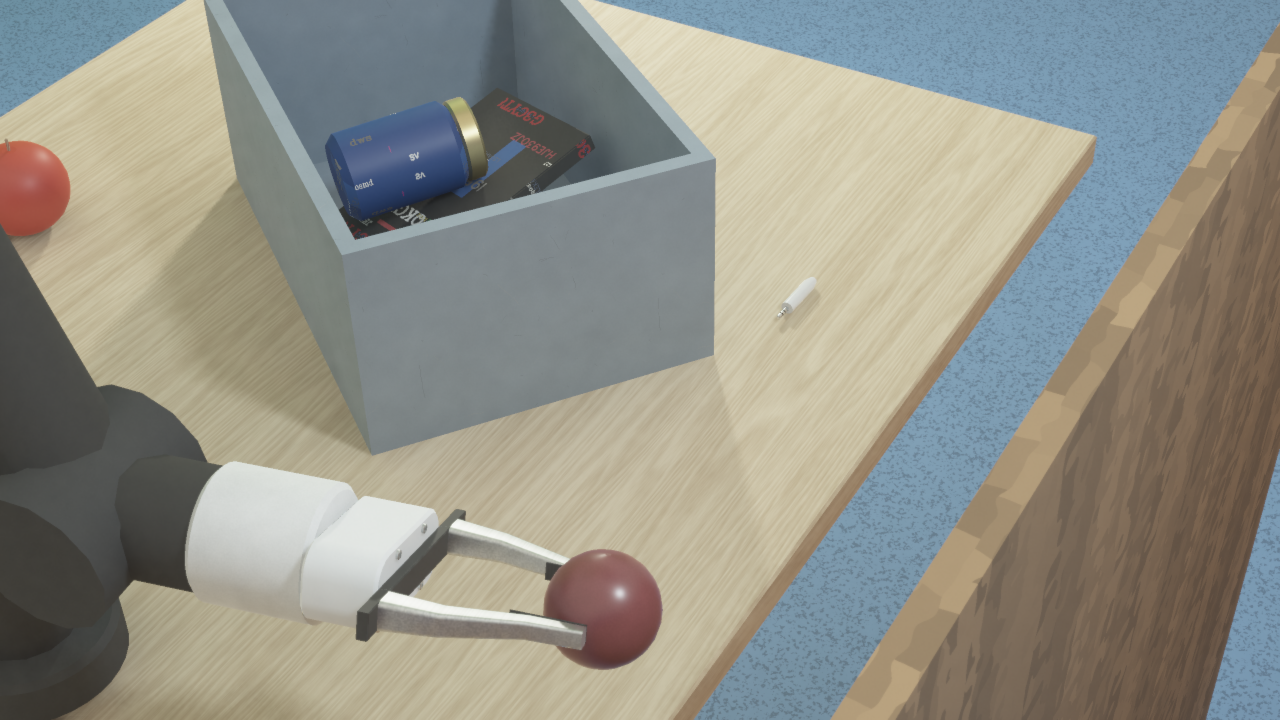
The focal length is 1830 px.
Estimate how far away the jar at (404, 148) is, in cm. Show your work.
Real span: about 6.4 cm
Opposite edges: (393, 114), (421, 200)
Apparent span = sqrt((421 - 393)^2 + (200 - 114)^2) = 90 px
Distance from the camera = focal length * real span / apparent span = 1830 * 6.4 / 90 = 130.1 cm
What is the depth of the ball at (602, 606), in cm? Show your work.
Real span: about 5.5 cm
Opposite edges: (581, 554), (626, 663)
Apparent span = sqrt((626 - 581)^2 + (663 - 554)^2) = 118 px
Distance from the camera = focal length * real span / apparent span = 1830 * 5.5 / 118 = 85.3 cm
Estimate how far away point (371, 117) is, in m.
1.53
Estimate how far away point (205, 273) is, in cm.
142.4
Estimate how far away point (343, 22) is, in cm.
147.0
